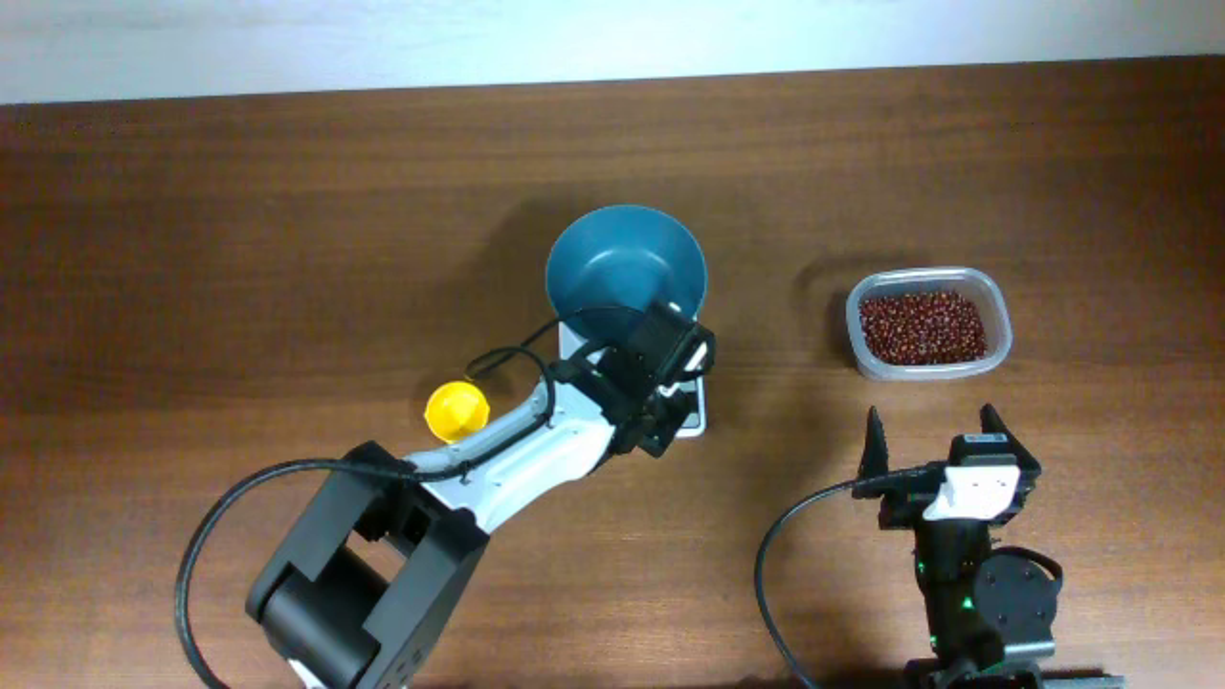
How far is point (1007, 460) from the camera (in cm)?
71.9
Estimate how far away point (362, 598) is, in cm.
47.6
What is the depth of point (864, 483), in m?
0.71
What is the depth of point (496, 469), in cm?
52.3
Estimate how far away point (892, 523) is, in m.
0.74
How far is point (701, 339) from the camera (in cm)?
72.2
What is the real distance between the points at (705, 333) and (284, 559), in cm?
37.7
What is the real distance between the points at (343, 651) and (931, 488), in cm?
46.7
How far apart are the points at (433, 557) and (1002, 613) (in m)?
0.39
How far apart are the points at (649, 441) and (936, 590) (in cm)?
27.9
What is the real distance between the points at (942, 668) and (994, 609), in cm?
8.6
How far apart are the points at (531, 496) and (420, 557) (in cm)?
12.1
